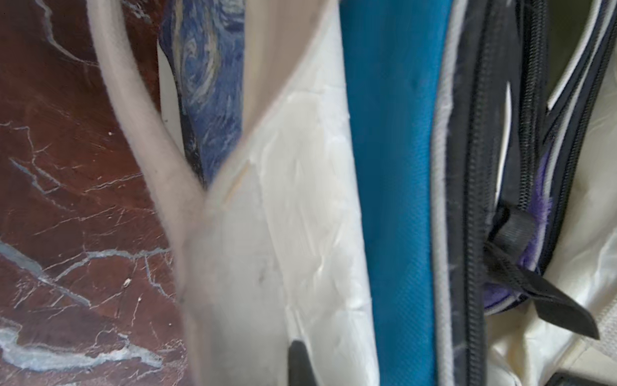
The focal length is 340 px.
Camera-to-spot at pixel (570, 344) range? Measure in inches.
around 7.6 in
Tell me which of the spot at pixel (561, 167) and the blue case at (396, 182) is more distant from the lens.
the spot at pixel (561, 167)
I'd like to know which is nearer the camera: the spot at pixel (614, 168) or the spot at pixel (391, 129).
the spot at pixel (391, 129)
Tell me the distance from the viewpoint to the spot at pixel (453, 280). Measure in inches.
around 3.7 in
